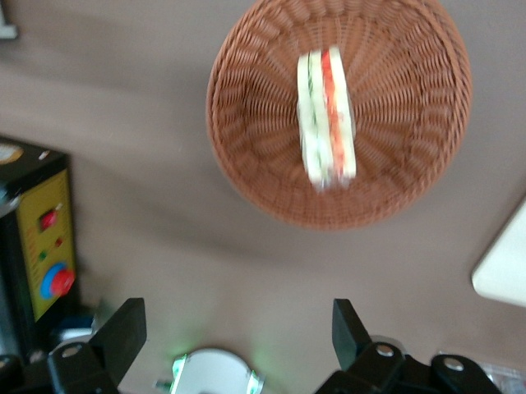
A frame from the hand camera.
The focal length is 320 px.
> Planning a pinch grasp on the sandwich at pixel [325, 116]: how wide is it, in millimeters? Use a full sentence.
The sandwich at pixel [325, 116] measures 54 millimeters across.
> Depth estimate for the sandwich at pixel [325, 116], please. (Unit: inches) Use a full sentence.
The sandwich at pixel [325, 116] lies at roughly 13 inches from the camera.
